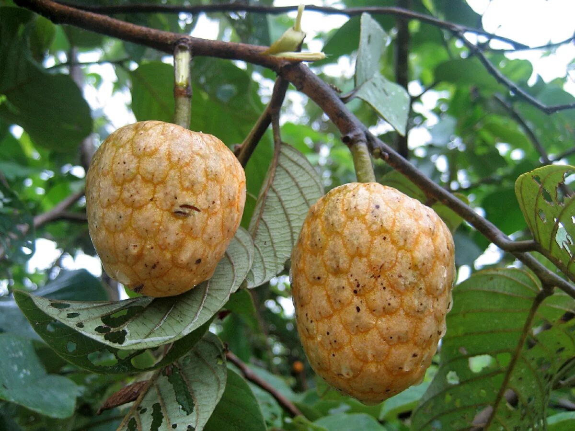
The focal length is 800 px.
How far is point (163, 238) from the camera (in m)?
0.29
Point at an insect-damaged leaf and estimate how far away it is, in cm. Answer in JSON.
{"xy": [147, 310], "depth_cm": 30.7}
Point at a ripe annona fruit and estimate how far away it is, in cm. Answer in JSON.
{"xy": [371, 288], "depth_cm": 28.4}
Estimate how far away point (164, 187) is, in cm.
28.9
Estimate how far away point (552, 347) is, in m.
0.37
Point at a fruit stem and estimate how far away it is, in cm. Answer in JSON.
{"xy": [181, 83], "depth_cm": 32.8}
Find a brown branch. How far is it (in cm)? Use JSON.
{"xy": [262, 121], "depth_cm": 36.9}
